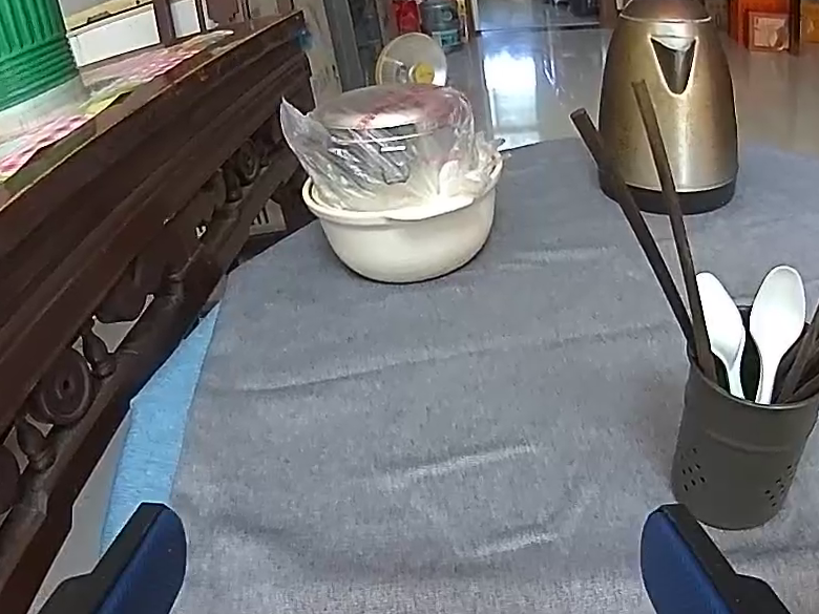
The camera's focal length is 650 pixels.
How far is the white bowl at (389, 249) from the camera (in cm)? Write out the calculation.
Physical size ≈ 14.8 cm
Edges: (324, 231), (491, 229)
Apparent size = √((491 - 324)² + (231 - 229)²) = 167 px
Distance = focal length · physical size / apparent size = 650 · 14.8 / 167 = 57.6 cm
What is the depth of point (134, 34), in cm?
149.4
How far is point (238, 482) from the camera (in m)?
0.41
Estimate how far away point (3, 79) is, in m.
0.53
